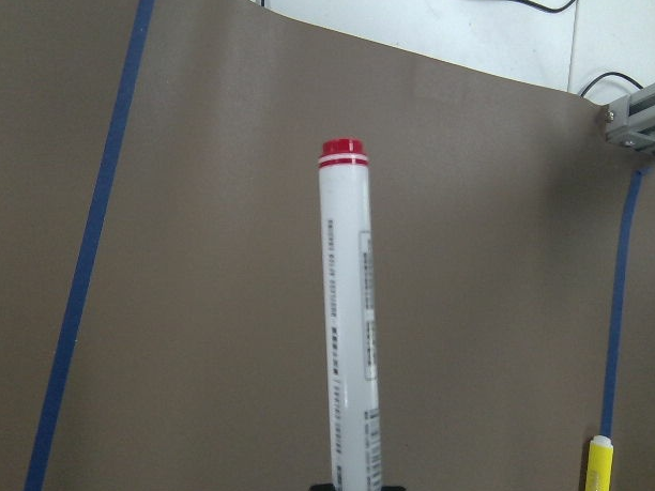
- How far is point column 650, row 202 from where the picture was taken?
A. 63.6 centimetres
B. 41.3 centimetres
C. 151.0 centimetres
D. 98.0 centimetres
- B
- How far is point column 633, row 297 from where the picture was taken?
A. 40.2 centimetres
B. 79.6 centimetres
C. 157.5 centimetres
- A
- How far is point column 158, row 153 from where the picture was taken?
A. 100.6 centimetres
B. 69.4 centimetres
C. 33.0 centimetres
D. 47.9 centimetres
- C
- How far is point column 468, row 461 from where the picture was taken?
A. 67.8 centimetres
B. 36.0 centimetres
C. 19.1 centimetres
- B
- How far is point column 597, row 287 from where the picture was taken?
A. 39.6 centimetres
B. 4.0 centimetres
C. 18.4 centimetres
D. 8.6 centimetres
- A
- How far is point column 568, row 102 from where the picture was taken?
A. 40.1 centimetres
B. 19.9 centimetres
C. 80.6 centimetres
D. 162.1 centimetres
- A
